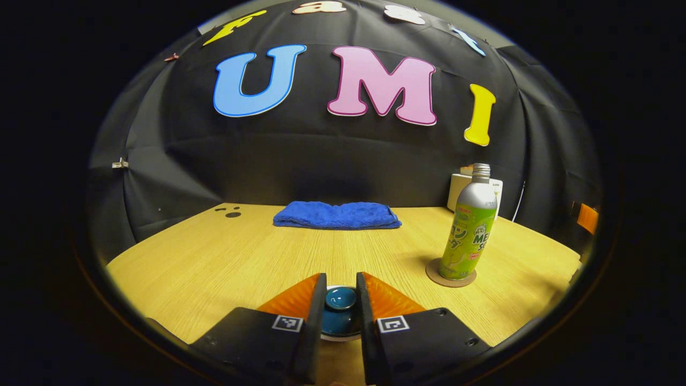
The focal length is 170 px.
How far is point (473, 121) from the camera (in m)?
0.504
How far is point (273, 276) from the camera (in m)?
0.221
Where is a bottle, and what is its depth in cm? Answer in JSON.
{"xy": [477, 201], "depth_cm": 17.0}
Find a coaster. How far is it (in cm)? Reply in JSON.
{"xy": [432, 268], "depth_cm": 24.0}
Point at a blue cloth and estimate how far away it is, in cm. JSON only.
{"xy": [353, 216], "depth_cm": 47.8}
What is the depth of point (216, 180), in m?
0.535
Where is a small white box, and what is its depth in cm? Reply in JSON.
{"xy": [461, 180], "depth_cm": 55.2}
